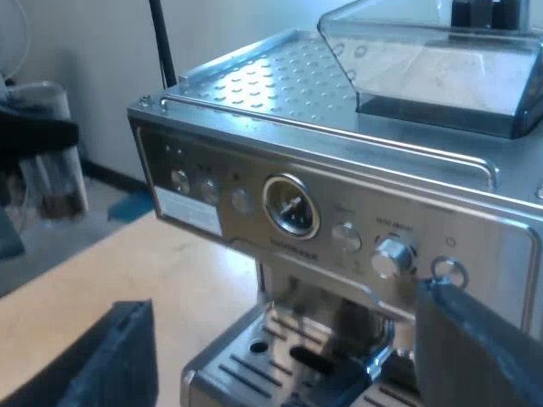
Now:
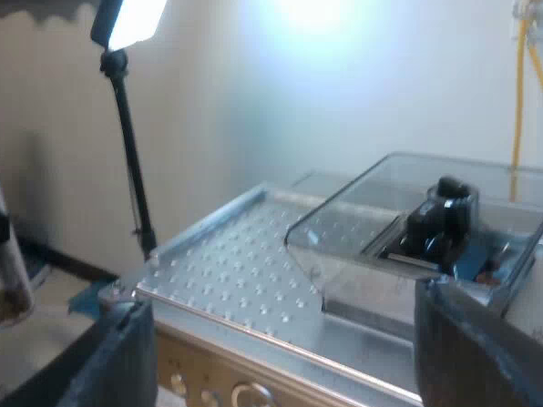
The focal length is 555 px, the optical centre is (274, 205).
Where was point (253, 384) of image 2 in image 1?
[284, 174]
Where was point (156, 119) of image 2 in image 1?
[188, 17]
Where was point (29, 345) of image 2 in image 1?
[72, 249]
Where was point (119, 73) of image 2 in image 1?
out of view
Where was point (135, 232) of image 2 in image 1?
hidden
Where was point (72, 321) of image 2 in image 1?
[110, 226]
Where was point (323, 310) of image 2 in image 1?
[358, 111]
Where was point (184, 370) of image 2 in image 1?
[214, 174]
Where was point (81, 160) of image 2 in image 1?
[115, 67]
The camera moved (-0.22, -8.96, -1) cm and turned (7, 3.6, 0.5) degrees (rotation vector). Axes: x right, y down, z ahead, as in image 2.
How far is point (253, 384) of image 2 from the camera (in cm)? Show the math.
Same point in image 1: (284, 174)
Lens distortion: small
With the camera's turn undone = (284, 174) rotated by (-7, -3.6, -0.5) degrees = (249, 242)
Shift in y = 242 − 384 = -142 px
Pixels from centre = 242 − 205 = 37 px
Depth = (focal length × move down − pixels from centre × move ahead) ÷ shift = (555 × (-8.96) − 37 × (-1)) ÷ (-142) = (-4972.8 − (-37)) ÷ (-142) = -4935.8 ÷ (-142) = 34.8 cm
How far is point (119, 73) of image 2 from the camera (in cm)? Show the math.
Same point in image 1: out of view, so can't triangulate
Depth ≈ 122.9 cm
